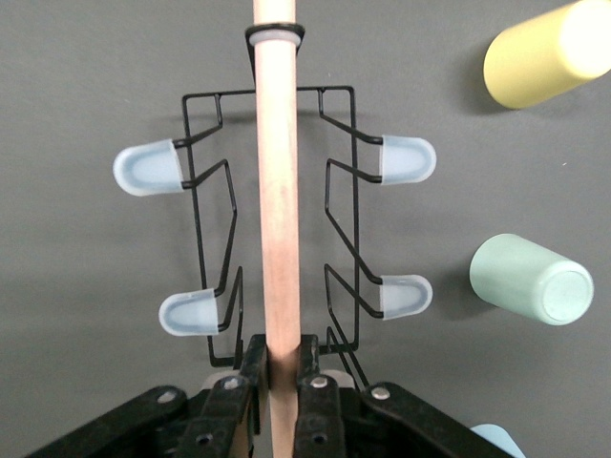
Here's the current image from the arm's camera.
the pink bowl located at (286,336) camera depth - not in view
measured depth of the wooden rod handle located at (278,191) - 13.5 cm
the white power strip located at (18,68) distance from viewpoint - not in the image
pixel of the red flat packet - not in this picture
